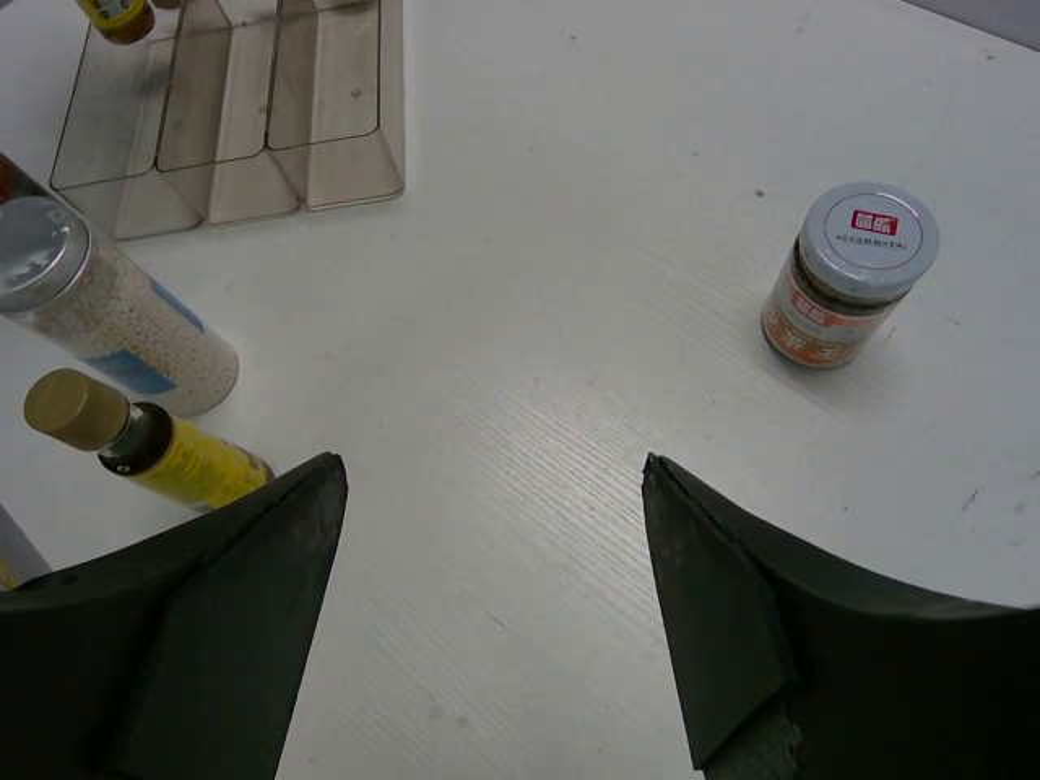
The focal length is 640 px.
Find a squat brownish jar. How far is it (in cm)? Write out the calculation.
Location: (868, 236)
Endpoints: (777, 348), (906, 194)
Span in pixels = √((906 − 777)² + (348 − 194)²) = 201 px
Physical span ≈ 10.2 cm
Depth = focal length × physical span ÷ span in pixels = 640 × 10.2 ÷ 201 = 32.5 cm
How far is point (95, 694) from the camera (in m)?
0.062
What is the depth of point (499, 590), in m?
0.351
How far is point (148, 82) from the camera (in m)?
0.551
